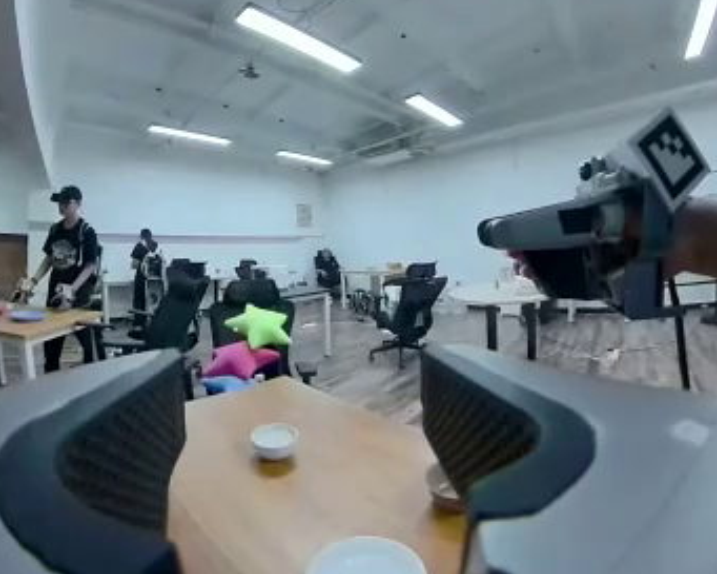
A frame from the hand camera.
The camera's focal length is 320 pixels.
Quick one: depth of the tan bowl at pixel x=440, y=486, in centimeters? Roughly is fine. I'd estimate 58 cm.
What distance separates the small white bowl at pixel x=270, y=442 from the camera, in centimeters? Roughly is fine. It's roughly 72 cm from the lens.
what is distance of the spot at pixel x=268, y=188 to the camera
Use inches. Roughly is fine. 251 in, roughly.
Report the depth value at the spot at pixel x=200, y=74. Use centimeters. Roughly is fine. Looks like 321 cm.
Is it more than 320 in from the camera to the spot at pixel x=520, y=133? Nope.
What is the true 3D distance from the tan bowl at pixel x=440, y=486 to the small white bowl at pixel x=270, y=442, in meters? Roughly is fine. About 0.38 m.
